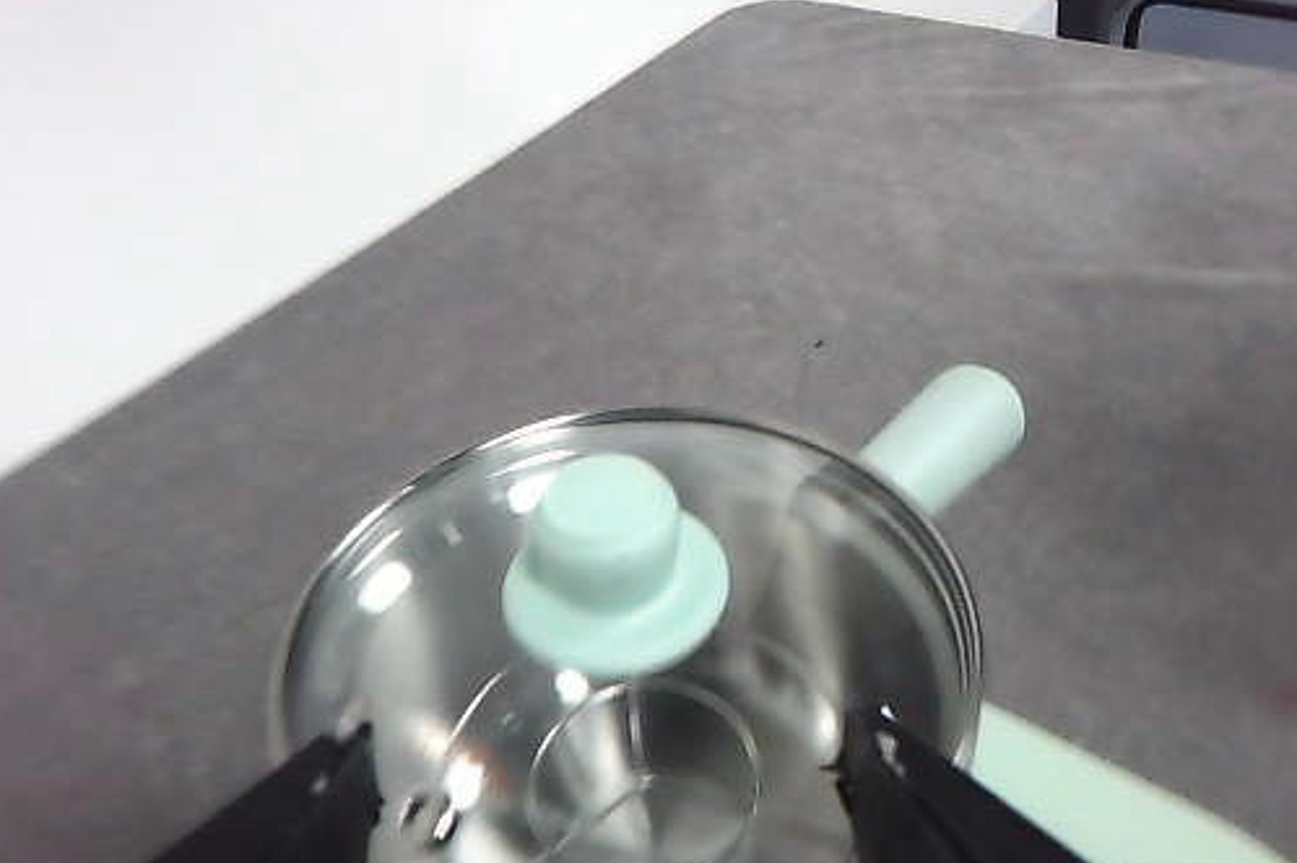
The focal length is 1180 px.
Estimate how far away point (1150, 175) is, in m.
0.664
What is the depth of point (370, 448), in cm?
56.6
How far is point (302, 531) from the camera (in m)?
0.527
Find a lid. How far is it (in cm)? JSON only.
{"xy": [604, 635], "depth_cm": 24.7}
